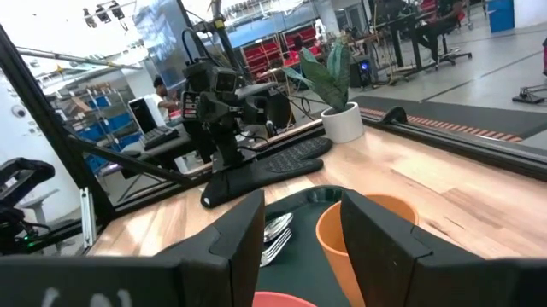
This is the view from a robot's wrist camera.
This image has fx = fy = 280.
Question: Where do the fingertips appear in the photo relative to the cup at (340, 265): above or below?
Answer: above

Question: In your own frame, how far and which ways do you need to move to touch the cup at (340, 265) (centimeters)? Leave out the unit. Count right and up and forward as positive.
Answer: [+4.0, -10.2, +7.9]

